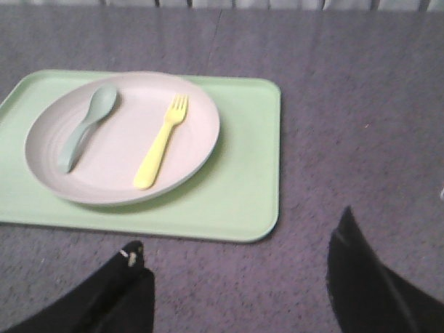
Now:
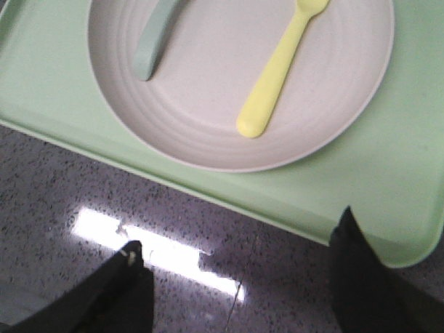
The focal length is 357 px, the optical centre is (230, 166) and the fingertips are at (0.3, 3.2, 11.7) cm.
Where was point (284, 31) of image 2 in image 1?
[159, 134]
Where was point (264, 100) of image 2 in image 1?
[150, 166]
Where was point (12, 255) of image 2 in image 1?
out of view
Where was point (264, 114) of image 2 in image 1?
[151, 174]
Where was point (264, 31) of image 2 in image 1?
[147, 136]
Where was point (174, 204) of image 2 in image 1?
[91, 244]
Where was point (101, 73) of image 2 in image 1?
[36, 172]
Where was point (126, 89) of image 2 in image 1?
[53, 181]
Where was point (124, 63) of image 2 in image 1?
[51, 167]
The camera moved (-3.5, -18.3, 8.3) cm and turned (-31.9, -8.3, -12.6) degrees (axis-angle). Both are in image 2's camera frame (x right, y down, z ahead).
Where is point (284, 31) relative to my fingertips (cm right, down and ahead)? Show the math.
Same point in image 1: (159, 134)
Lens distortion: small
Without the rotation = (159, 134) rotated by (31.9, 8.3, 12.6) degrees = (238, -113)
Disparity in y = -113 - 31 = -144 px
Pixels from centre = -113 - 166 = -279 px
Depth = (focal length × move down - pixels from centre × move ahead) / disparity = (357 × (-18.3) - (-279) × 8.3) / (-144) = (-6533.1 - (-2315.7)) / (-144) = -4217.4 / (-144) = 29.3 cm
Right of the camera = (x - centre x) × depth / focal length = (284 - 230) × 29.3 / 357 = 4.4 cm
Down from the camera = (y - centre y) × depth / focal length = (31 - 166) × 29.3 / 357 = -11.1 cm
Offset = (right, down, depth) - fingertips = (4.4, -11.1, 29.3) - (0.3, 3.2, 11.7) = (4.1, -14.3, 17.6) cm
Between the fingers? no
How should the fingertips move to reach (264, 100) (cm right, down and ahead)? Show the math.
Same point in image 1: (150, 166)
Lens distortion: small
Without the rotation = (150, 166) rotated by (31.9, 8.3, 12.6) degrees = (221, -68)
Disparity in y = -68 - 100 = -168 px
Pixels from centre = -68 - 166 = -234 px
Depth = (focal length × move down - pixels from centre × move ahead) / disparity = (357 × (-18.3) - (-234) × 8.3) / (-168) = (-6533.1 - (-1942.2)) / (-168) = -4590.9 / (-168) = 27.3 cm
Right of the camera = (x - centre x) × depth / focal length = (264 - 230) × 27.3 / 357 = 2.6 cm
Down from the camera = (y - centre y) × depth / focal length = (100 - 166) × 27.3 / 357 = -5.0 cm
Offset = (right, down, depth) - fingertips = (2.6, -5.0, 27.3) - (0.3, 3.2, 11.7) = (2.3, -8.2, 15.6) cm
Between the fingers? no
